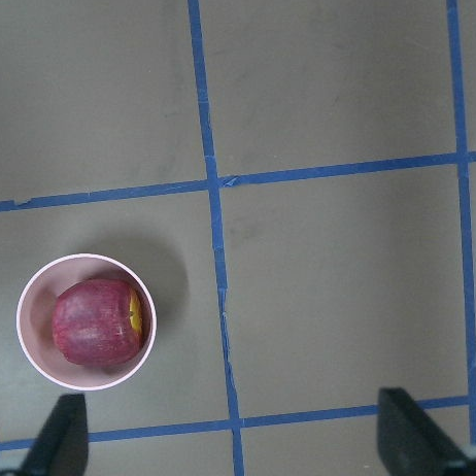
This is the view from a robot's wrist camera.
From the fingertips, the distance to the apple comes to 25.4 centimeters.
The bowl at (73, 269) sits 30.8 centimeters from the gripper's fingertips.
